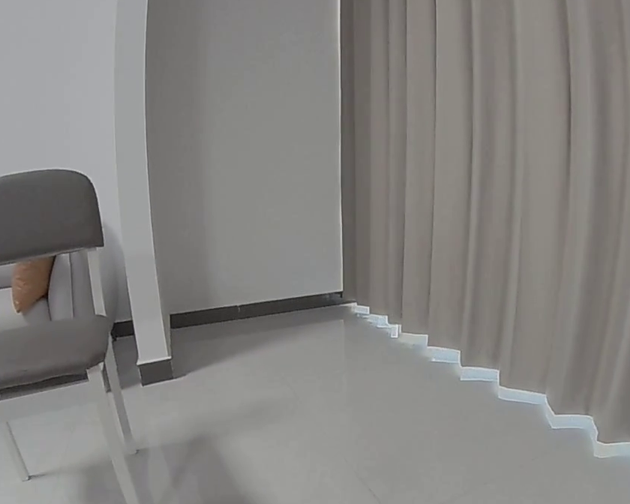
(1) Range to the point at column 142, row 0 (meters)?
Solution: approximately 1.35 m
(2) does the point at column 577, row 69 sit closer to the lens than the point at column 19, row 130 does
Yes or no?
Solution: yes
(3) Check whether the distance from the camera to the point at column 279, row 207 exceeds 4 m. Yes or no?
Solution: no
